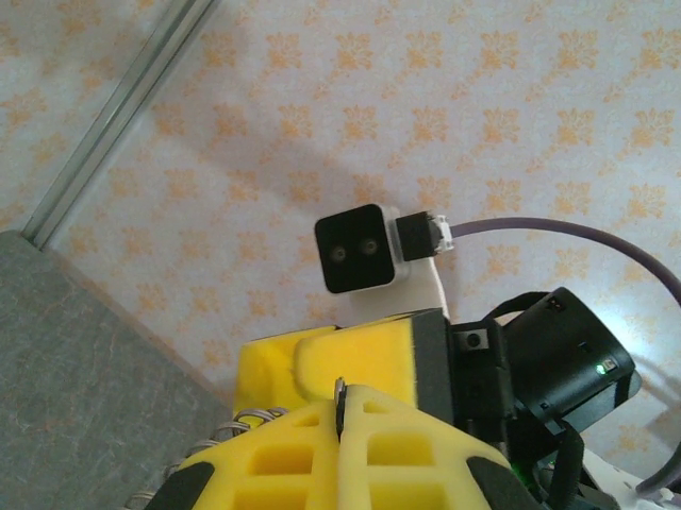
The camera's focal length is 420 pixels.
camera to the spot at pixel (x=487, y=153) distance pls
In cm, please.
57 cm.
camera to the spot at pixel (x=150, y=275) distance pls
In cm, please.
68 cm.
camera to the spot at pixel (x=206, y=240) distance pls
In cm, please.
65 cm.
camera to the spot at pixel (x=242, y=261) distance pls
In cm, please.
65 cm.
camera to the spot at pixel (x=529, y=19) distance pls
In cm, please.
52 cm.
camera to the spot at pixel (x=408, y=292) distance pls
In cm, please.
20 cm.
